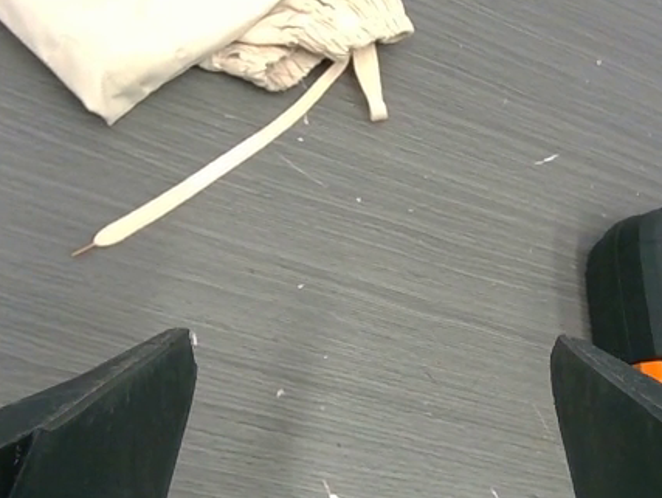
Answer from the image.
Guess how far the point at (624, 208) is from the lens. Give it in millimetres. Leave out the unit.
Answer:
455
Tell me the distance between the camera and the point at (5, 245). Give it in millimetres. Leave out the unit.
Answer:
338
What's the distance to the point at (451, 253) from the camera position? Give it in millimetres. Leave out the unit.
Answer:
404
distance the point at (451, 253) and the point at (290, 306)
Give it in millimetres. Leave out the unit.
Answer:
116
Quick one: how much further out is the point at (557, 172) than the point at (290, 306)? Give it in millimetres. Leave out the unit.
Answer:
88
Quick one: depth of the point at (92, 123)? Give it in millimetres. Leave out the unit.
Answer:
375
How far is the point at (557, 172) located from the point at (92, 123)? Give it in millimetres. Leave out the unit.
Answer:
322
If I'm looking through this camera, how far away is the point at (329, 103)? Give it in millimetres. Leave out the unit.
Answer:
422
